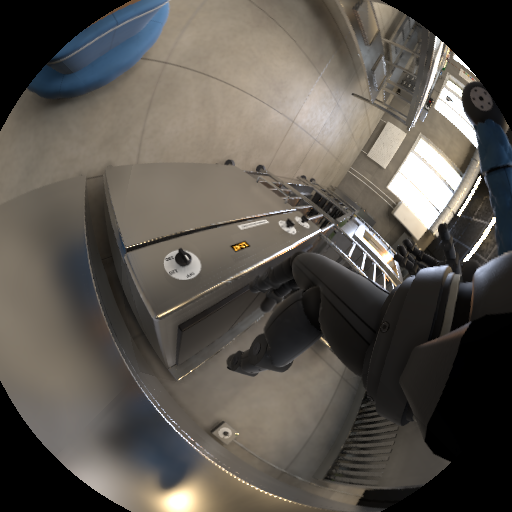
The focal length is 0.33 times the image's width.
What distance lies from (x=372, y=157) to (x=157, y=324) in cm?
473.0

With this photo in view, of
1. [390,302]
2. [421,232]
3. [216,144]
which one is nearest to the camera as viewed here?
[390,302]

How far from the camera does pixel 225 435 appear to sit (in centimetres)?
49.5

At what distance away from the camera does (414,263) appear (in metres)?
0.217

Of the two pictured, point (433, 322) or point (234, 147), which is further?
point (234, 147)

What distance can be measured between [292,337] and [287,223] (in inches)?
23.33

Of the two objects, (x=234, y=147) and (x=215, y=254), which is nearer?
(x=215, y=254)

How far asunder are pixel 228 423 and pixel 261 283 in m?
0.972

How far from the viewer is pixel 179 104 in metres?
0.569

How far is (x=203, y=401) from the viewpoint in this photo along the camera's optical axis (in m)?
0.646

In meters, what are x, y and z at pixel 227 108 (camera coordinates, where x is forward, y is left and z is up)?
(0.765, 0.174, 0.901)

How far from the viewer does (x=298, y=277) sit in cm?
11.0

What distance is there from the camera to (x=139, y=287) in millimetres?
256

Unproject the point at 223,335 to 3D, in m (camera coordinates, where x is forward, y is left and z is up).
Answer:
(0.903, 0.187, -0.457)

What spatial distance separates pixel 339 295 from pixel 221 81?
1132mm

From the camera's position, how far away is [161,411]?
0.511 feet

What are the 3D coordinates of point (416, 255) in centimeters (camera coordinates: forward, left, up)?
(23.2, -31.6, 0.1)

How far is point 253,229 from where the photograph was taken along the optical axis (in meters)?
0.543

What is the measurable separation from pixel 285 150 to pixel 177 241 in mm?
1576

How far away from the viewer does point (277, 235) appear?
22.89 inches

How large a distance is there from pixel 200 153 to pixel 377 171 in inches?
165.72

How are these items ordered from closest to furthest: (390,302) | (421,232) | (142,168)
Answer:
1. (390,302)
2. (142,168)
3. (421,232)

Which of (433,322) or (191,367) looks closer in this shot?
(433,322)
